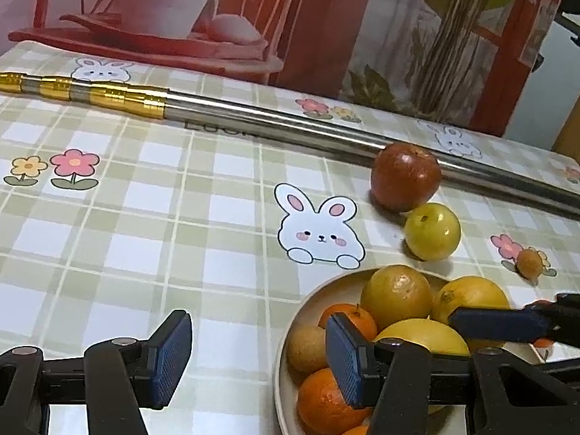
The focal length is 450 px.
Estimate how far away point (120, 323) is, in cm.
25.4
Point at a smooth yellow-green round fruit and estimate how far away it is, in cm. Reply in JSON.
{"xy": [433, 233], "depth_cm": 33.9}
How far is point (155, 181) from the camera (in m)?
0.36
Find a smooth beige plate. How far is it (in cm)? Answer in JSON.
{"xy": [447, 426], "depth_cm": 23.3}
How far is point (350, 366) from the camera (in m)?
0.11
